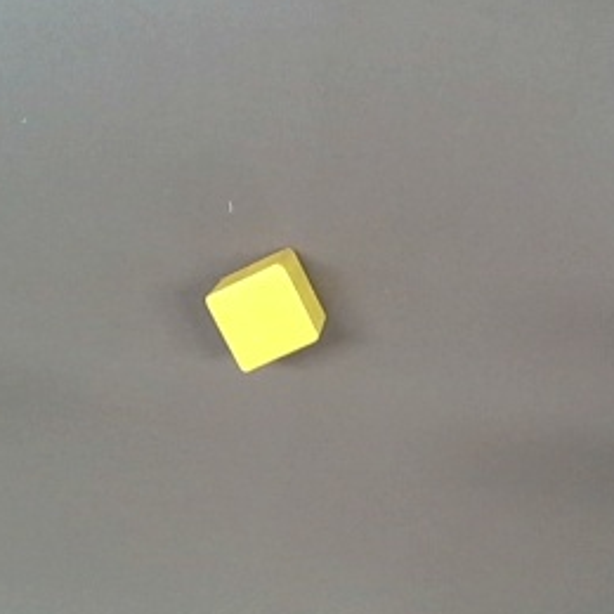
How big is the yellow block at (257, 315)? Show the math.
Physical size ~ 5.6 cm
Edge pixels: (222, 332), (312, 289)
Apparent size = sqrt((312 - 222)**2 + (332 - 289)**2) = 100 px
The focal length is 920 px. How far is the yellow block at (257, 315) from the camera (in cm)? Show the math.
Depth = focal length * physical size / apparent size = 920 * 5.6 / 100 = 51.5 cm
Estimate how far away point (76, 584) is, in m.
0.622
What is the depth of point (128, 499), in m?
0.604
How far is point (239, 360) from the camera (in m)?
0.519
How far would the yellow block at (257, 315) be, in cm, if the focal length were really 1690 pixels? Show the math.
Depth = focal length * physical size / apparent size = 1690 * 5.6 / 100 = 94.6 cm
